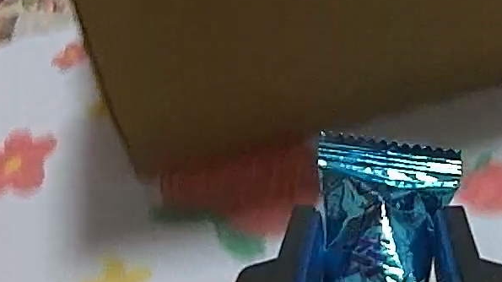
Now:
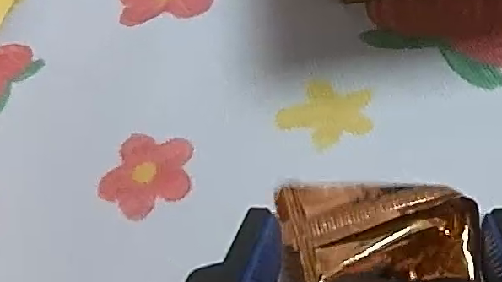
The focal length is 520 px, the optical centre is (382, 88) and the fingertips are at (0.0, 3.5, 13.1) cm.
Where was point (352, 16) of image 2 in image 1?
[146, 193]
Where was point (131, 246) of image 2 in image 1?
out of view
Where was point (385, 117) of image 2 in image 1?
out of view
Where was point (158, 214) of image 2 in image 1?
out of view
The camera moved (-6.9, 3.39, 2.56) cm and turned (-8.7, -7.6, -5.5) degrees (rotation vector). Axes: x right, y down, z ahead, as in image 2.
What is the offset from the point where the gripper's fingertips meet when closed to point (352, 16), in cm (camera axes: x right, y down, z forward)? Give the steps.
In image 1: (146, 193)
Lens distortion: too large to triangulate
Depth by eye ≈ 21.2 cm
Right of the camera = (x − centre x) × depth ÷ focal length = (352 − 382) × 21.2 ÷ 520 = -1.2 cm
Down from the camera = (y − centre y) × depth ÷ focal length = (16 − 88) × 21.2 ÷ 520 = -2.9 cm
From the fingertips = (right, down, depth) − fingertips = (-1.2, -2.9, 21.2) − (0.0, 3.5, 13.1) = (-1.2, -6.4, 8.1) cm
Is that point where the fingertips would close? no
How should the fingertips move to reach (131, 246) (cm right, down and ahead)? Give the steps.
In image 1: out of view, so can't triangulate
Depth by eye ≈ 13.9 cm
Right of the camera ≈ -7.6 cm
Down from the camera ≈ 4.8 cm
From the fingertips = (right, down, depth) − fingertips = (-7.6, 4.8, 13.9) − (0.0, 3.5, 13.1) = (-7.6, 1.3, 0.8) cm
Is that point where the fingertips would close? no
